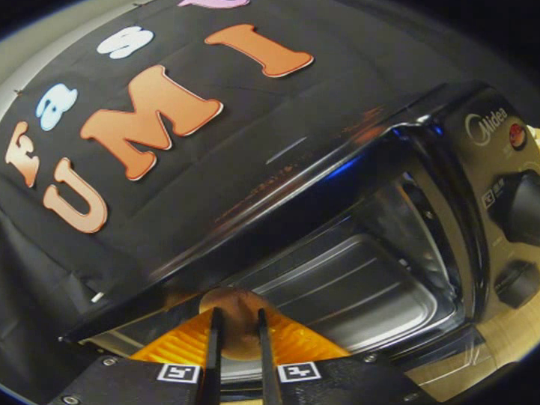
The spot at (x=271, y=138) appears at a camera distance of 56 cm.
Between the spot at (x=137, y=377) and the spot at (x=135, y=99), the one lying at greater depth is the spot at (x=135, y=99).
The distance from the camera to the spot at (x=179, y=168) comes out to 59 cm.
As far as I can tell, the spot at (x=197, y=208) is 62 cm from the camera.
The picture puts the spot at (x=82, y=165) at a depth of 58 cm.
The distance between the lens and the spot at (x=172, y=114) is 54 cm.
